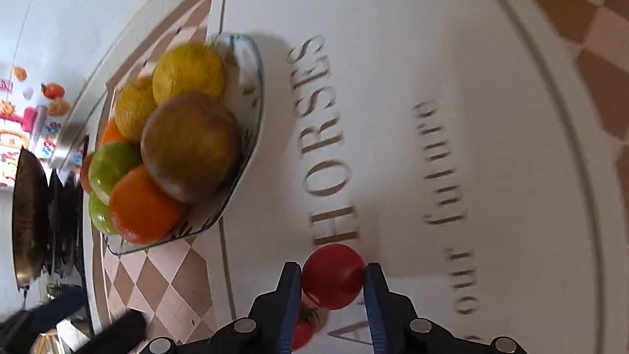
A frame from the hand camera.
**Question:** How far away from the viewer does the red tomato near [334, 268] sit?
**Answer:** 4.7 inches

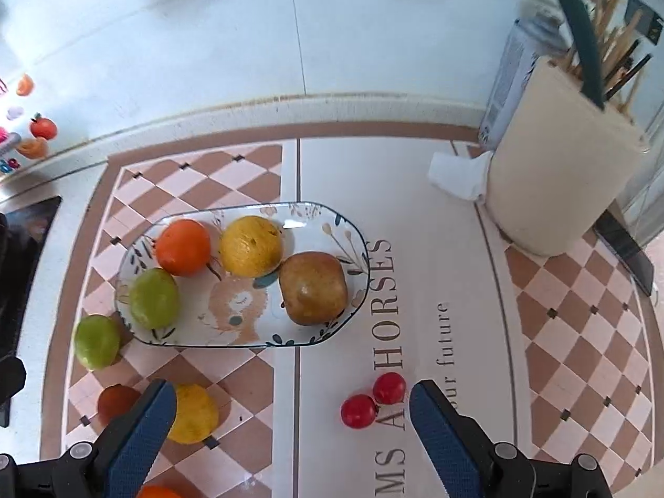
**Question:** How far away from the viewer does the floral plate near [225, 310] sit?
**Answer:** 12.9 inches

